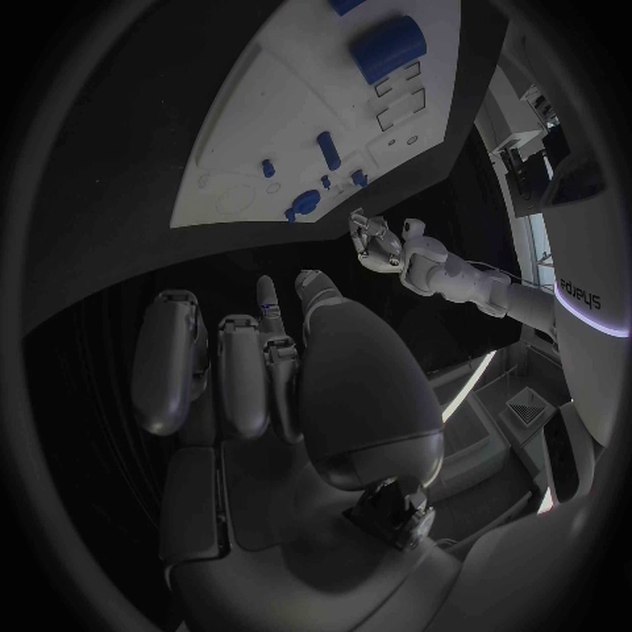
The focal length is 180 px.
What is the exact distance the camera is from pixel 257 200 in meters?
0.264

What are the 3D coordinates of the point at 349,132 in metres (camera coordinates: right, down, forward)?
(0.051, -0.202, 0.191)

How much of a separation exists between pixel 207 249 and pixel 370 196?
18.65 inches

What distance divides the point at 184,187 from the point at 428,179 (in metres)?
0.737

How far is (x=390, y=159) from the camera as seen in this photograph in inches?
11.47

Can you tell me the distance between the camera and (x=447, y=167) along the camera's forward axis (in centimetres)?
42.8

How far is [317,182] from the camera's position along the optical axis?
0.291m

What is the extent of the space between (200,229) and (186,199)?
9.6 cm

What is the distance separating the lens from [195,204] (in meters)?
0.189

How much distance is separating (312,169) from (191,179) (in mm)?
174

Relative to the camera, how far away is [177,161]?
0.404 ft

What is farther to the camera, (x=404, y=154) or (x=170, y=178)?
(x=404, y=154)

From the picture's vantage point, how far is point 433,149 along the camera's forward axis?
0.973 ft

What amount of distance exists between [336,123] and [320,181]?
135mm

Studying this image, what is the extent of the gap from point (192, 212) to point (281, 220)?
0.693ft

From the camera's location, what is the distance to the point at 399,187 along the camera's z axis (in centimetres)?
49.4

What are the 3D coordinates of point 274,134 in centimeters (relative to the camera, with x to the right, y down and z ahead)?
(-3.8, -14.7, 14.2)

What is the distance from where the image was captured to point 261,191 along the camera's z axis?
244 mm

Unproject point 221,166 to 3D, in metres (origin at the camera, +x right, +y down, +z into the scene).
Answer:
(-0.094, -0.124, 0.144)
